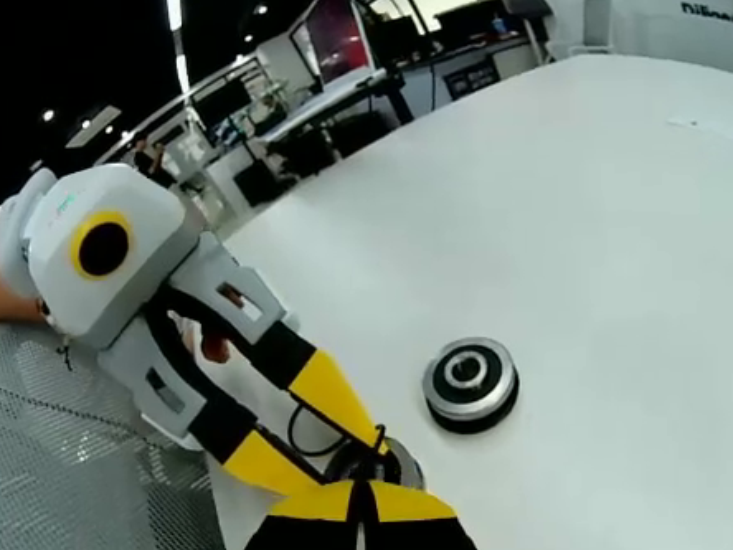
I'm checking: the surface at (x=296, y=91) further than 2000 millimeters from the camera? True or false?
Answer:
True
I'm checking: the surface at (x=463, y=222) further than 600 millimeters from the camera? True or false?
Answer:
False
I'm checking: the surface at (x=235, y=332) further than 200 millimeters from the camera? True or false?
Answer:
False
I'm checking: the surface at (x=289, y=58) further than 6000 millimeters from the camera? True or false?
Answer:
False
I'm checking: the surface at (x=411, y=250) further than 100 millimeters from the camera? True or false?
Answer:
True
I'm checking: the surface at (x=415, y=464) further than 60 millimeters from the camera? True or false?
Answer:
True
